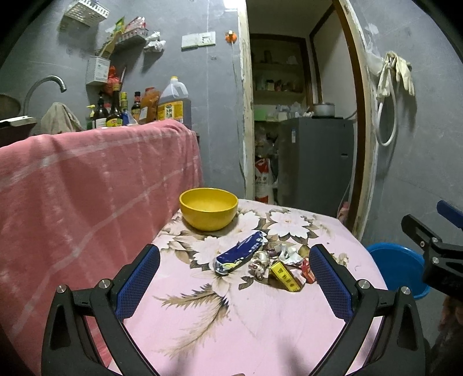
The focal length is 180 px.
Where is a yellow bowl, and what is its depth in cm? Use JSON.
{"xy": [203, 212], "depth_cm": 34.7}
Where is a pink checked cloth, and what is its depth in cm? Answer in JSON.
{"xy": [84, 200], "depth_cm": 16.2}
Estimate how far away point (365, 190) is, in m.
0.821
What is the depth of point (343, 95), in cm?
111.6
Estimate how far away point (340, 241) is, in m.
0.336
